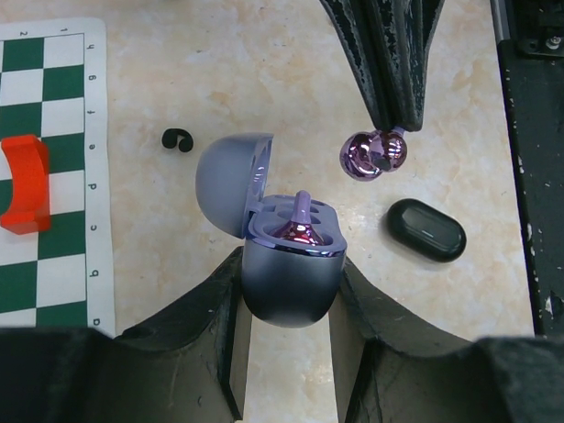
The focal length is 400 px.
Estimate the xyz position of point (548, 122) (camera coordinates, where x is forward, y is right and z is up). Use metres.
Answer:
(0.375, 0.258, 0.086)

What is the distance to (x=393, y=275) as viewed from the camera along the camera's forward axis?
323mm

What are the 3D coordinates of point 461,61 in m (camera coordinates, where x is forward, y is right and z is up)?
(0.398, 0.184, 0.154)

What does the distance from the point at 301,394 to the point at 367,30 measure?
25.7cm

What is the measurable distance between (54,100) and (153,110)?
0.090 m

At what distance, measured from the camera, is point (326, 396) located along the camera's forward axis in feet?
0.956

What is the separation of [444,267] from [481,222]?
0.055 m

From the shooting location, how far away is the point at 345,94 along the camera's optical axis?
37.8cm

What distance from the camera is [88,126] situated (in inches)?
13.96

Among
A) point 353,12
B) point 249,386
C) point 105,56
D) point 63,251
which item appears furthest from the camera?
point 105,56

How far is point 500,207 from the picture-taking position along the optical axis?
1.138 feet

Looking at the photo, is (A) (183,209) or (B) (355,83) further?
(B) (355,83)

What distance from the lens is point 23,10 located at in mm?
395

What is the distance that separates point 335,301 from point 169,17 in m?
0.388

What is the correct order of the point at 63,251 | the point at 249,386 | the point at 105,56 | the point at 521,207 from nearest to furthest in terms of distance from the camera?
the point at 249,386 → the point at 63,251 → the point at 521,207 → the point at 105,56

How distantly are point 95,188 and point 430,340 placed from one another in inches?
12.83

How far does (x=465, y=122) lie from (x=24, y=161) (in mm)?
391

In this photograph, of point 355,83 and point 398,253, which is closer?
point 398,253

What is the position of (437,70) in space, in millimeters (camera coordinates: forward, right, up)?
(393, 157, 142)

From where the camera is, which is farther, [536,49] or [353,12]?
[536,49]

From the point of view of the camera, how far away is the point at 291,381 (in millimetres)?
294

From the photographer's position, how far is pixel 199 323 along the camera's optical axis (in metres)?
0.080

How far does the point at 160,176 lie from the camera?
1.124 feet
